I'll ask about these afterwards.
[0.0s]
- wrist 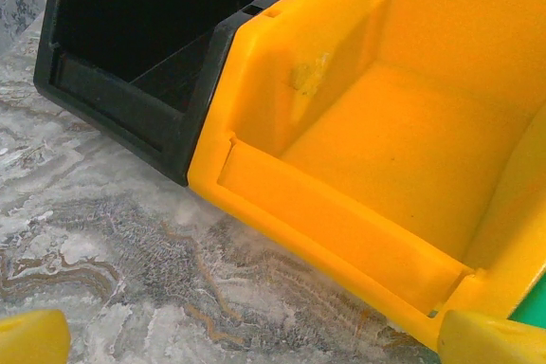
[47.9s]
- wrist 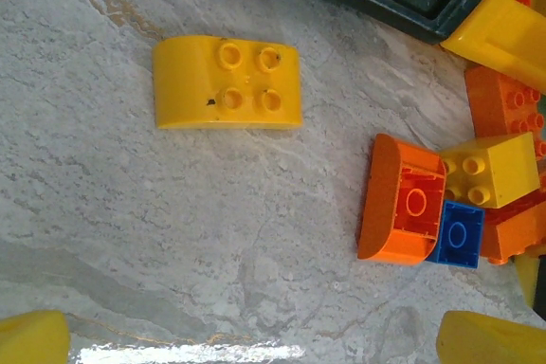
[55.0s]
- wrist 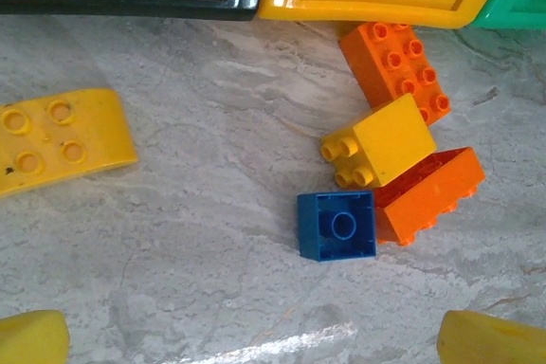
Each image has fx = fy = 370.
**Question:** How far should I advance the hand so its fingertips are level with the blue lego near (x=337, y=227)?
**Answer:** The remaining forward travel before the fingers are even with the blue lego near (x=337, y=227) is 87 millimeters.

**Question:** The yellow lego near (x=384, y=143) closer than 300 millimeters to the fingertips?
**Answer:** Yes

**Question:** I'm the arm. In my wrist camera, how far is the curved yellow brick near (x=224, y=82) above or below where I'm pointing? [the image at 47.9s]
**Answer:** In the eye-in-hand camera, the up/down gap between the gripper's aim and the curved yellow brick near (x=224, y=82) is 49 millimeters up.

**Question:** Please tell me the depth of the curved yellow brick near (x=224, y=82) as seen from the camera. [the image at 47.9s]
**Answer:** From the lens, the curved yellow brick near (x=224, y=82) is about 138 millimeters away.

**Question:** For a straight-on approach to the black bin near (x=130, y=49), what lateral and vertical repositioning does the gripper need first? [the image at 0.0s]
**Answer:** To line the gripper up with the black bin near (x=130, y=49), it should move 79 millimeters to the left and 52 millimeters up.

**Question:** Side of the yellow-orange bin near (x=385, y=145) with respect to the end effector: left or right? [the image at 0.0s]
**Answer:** To reach the yellow-orange bin near (x=385, y=145), the hand has to go right.

